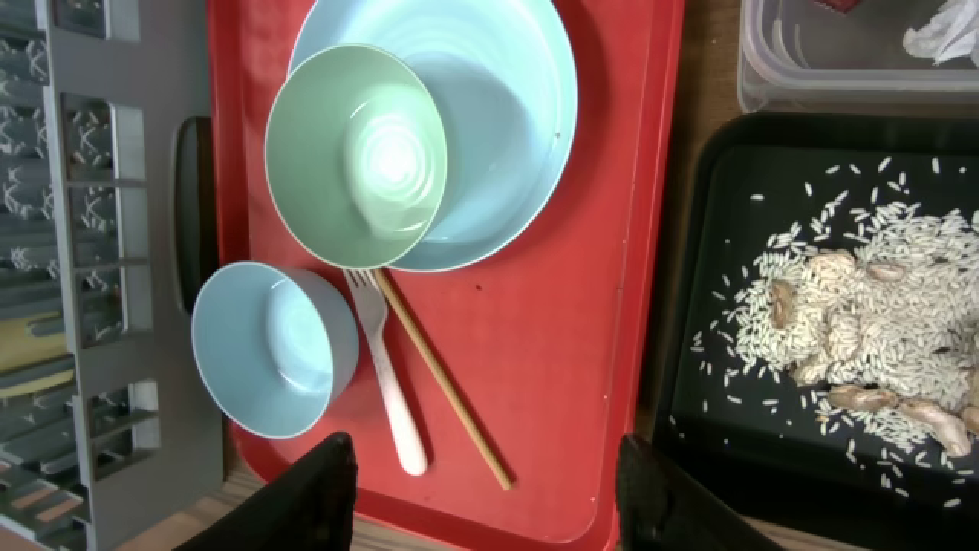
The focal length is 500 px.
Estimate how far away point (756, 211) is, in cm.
24.7
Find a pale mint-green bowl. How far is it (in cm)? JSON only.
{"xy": [355, 135], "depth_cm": 31.3}
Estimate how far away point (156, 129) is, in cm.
32.6
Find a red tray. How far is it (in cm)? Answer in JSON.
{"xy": [531, 319], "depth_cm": 29.7}
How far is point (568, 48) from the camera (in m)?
0.247
